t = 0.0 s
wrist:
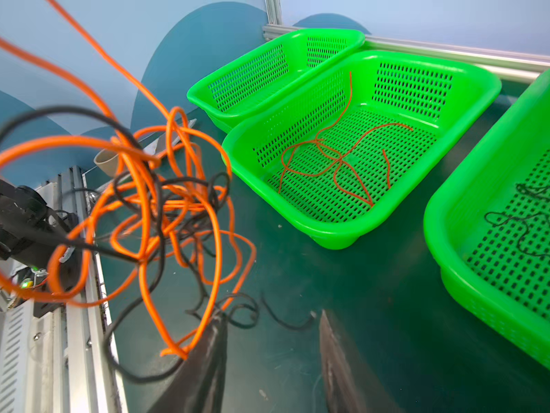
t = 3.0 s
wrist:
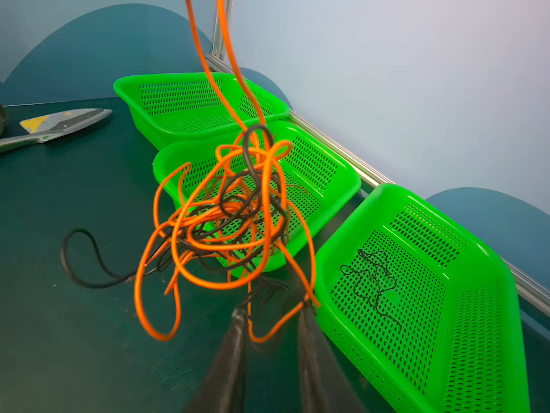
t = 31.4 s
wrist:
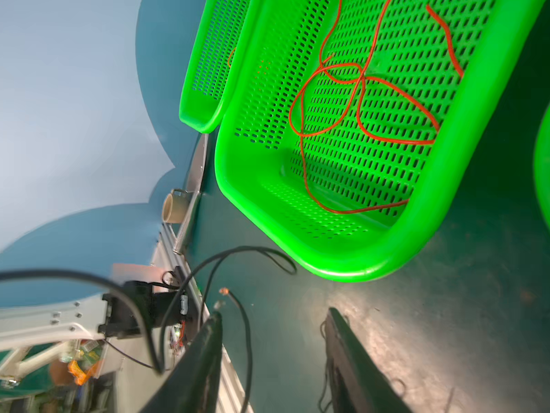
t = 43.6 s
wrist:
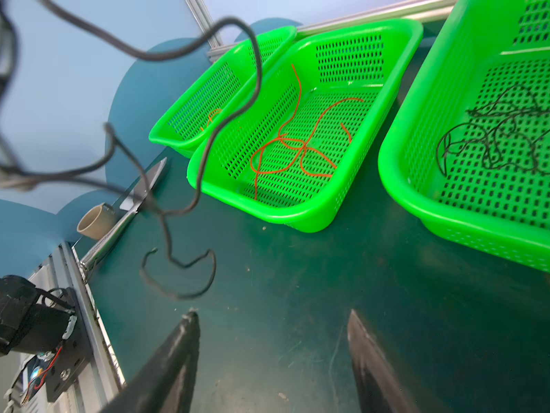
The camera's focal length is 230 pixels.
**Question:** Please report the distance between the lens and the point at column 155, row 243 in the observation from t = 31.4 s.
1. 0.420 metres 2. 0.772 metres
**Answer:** 2.

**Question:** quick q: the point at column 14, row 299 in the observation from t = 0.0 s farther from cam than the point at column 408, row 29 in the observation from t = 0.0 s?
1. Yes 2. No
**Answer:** 2.

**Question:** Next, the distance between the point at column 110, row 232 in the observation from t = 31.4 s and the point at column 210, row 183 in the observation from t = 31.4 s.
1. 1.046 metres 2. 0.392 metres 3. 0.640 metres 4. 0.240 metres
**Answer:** 2.

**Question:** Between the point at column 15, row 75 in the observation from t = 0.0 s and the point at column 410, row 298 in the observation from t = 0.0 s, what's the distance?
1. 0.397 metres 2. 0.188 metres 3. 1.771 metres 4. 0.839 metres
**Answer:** 4.

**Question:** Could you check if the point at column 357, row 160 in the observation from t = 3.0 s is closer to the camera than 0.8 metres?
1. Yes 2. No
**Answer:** 1.

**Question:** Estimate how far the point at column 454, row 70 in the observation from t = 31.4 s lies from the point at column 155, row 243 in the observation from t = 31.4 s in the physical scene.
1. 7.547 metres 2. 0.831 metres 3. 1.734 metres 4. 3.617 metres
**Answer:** 2.

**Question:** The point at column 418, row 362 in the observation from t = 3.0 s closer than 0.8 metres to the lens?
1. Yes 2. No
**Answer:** 1.

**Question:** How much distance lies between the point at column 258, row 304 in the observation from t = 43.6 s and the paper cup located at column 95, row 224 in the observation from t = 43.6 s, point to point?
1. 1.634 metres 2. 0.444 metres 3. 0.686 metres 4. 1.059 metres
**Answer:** 2.

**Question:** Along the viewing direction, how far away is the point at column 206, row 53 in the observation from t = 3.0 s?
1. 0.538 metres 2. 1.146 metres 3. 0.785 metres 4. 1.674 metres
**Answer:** 3.

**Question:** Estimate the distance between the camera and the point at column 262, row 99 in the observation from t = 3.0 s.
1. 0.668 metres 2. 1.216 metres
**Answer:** 1.

